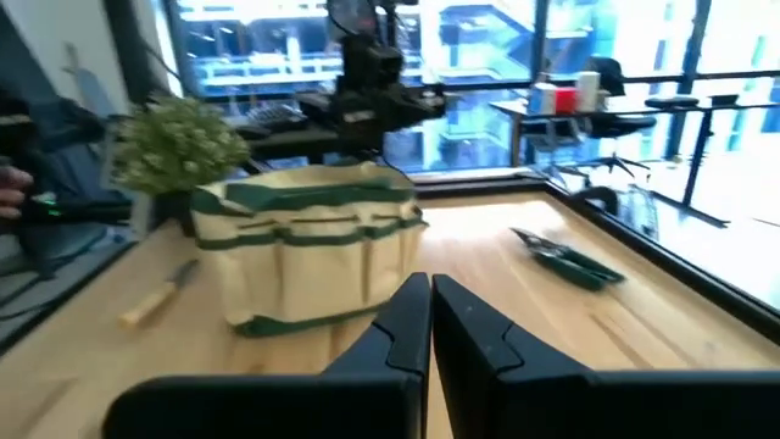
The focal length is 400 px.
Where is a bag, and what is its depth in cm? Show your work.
Location: (310, 231)
Opposite edges: (206, 266), (423, 223)
Span in pixels = √((423 - 206)² + (266 - 223)²) = 221 px
Actual span ≈ 21.3 cm
Distance from the camera = focal length · actual span / span in pixels = 400 · 21.3 / 221 = 38.6 cm
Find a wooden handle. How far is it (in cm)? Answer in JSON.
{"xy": [131, 318], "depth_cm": 38.8}
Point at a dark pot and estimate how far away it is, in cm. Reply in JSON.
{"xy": [174, 200], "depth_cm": 60.2}
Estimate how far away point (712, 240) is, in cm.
242.4
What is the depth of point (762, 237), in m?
2.451
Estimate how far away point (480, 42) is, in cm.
366.7
